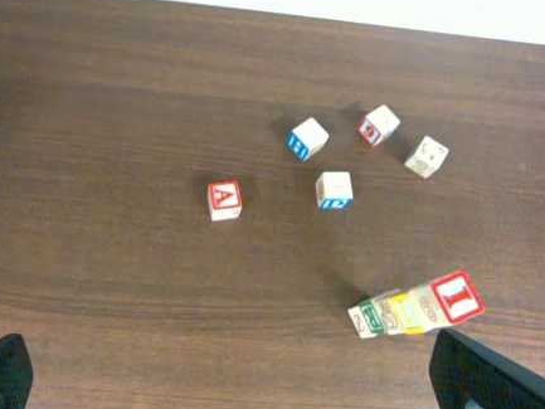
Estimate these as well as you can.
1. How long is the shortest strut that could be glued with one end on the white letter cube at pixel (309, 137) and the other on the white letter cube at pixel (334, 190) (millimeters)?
28
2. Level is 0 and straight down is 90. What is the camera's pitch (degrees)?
66
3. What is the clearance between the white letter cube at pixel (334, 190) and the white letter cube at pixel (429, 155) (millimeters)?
84
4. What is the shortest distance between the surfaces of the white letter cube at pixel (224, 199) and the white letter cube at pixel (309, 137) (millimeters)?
87
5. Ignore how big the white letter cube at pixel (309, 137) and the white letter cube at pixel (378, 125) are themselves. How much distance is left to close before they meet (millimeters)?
54
